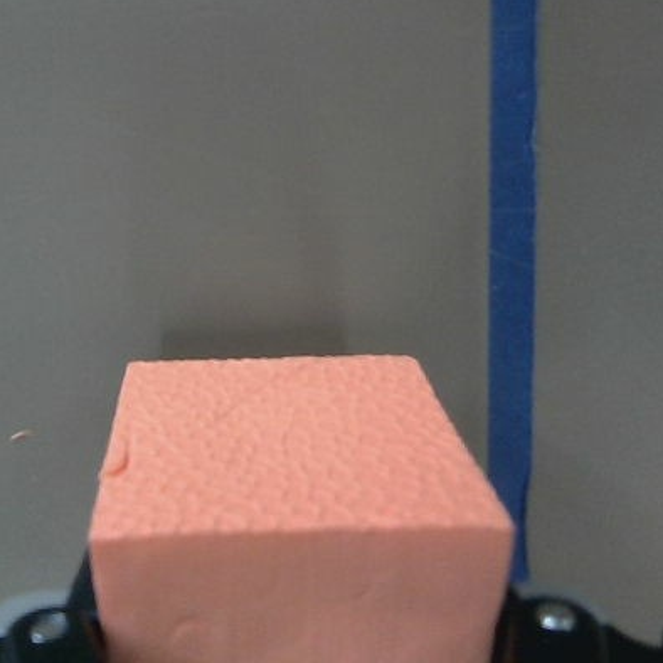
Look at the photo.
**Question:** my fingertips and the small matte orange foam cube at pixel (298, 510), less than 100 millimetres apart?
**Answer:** Yes.

